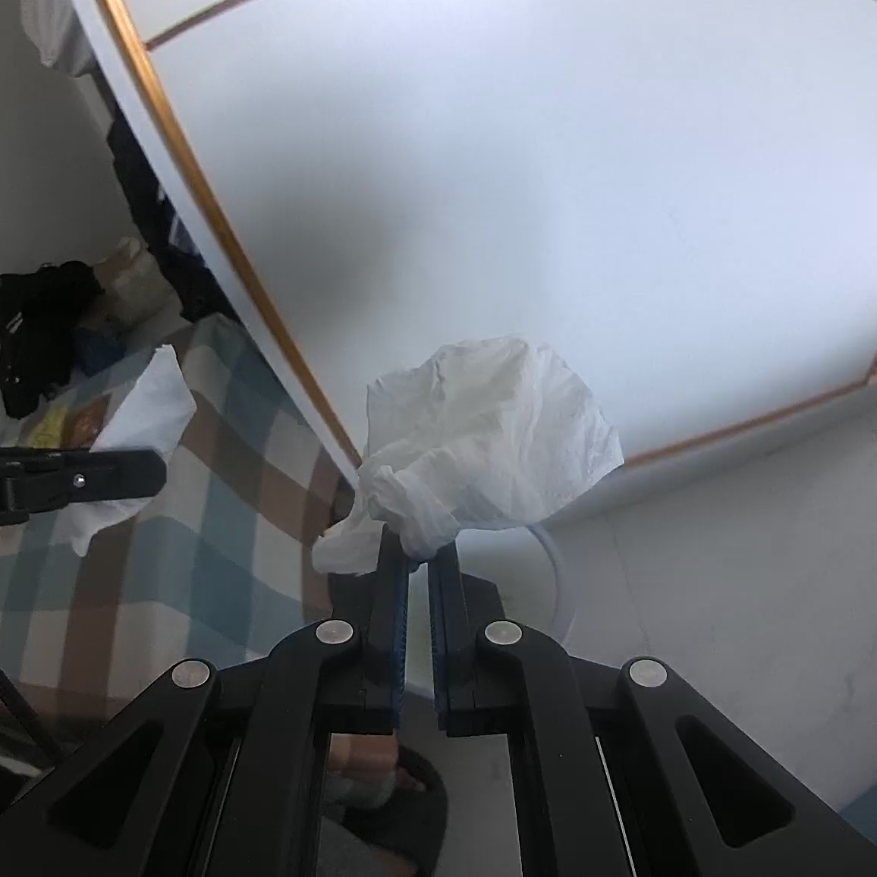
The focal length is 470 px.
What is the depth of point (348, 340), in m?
0.37
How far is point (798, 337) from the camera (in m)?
0.40
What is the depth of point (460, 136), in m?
0.25
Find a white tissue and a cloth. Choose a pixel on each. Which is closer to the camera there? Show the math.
White tissue: pixel (492, 433), depth ~ 10.4 cm
Cloth: pixel (210, 573), depth ~ 27.9 cm
Comparison: 10.4 < 27.9
Closer to the camera: white tissue
